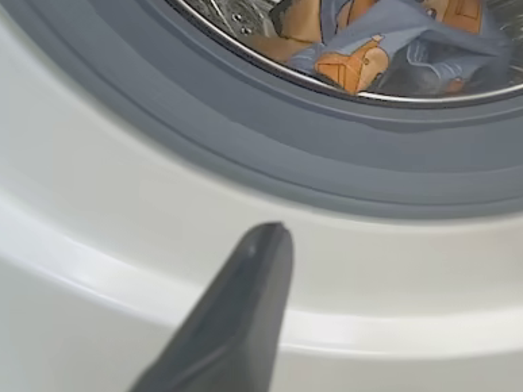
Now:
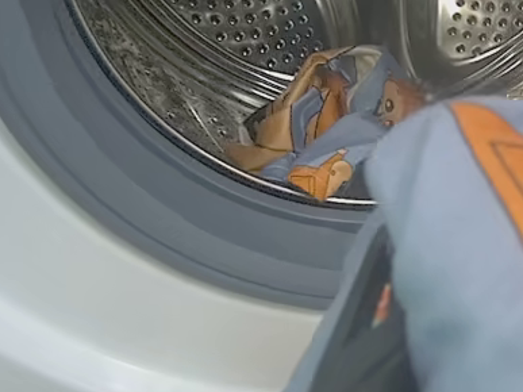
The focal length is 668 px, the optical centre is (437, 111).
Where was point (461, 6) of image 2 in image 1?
out of view
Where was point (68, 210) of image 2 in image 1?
[53, 75]
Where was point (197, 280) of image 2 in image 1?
[209, 168]
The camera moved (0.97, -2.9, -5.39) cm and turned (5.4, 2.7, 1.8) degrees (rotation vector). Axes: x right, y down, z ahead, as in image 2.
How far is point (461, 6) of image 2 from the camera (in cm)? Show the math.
In image 1: out of view, so can't triangulate
Depth ≈ 66.3 cm
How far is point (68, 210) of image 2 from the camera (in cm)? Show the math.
In image 1: (53, 75)
Lens distortion: small
With the camera's turn undone = (53, 75) rotated by (-5.4, -2.7, -1.8) degrees = (10, 151)
Shift in y = 151 - 210 = -59 px
Pixels from centre = 151 - 111 = 40 px
Depth = (focal length × move down - pixels from centre × move ahead) / shift = (668 × (-2.9) - 40 × (-5.39)) / (-59) = (-1937.2 - (-215.6)) / (-59) = -1721.6 / (-59) = 29.2 cm
